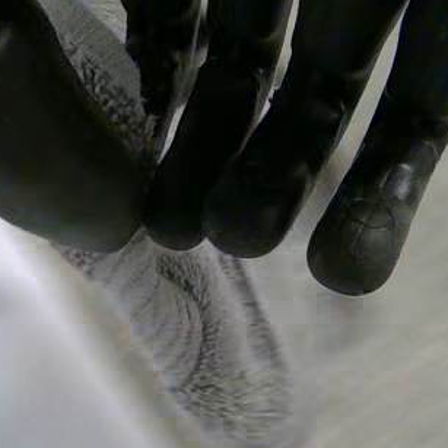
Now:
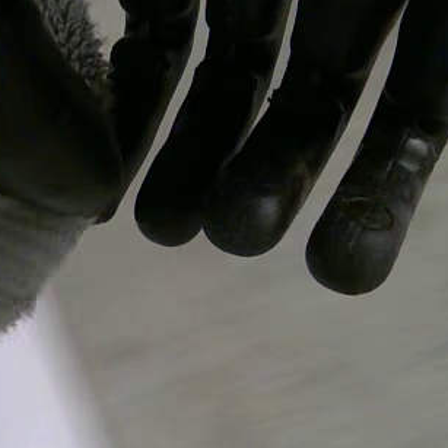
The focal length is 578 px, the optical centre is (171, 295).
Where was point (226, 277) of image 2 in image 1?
[330, 359]
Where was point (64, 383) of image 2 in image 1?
out of view
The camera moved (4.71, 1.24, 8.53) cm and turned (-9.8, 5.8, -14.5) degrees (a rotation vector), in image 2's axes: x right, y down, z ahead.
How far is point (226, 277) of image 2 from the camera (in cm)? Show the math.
In image 1: (330, 359)
Lens distortion: small
Without the rotation = (330, 359) rotated by (9.8, -5.8, 14.5) degrees = (260, 290)
Shift in x = 260 - 226 = 34 px
Pixels from centre = 260 - 171 = 89 px
Depth = (focal length × move right - pixels from centre × move ahead) / shift = (578 × 4.71 - 89 × 8.53) / 34 = (2722.38 - 759.17) / 34 = 1963.21 / 34 = 57.7 cm
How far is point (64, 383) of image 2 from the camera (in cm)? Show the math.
In image 1: out of view, so can't triangulate
Estimated depth ≈ 62.1 cm
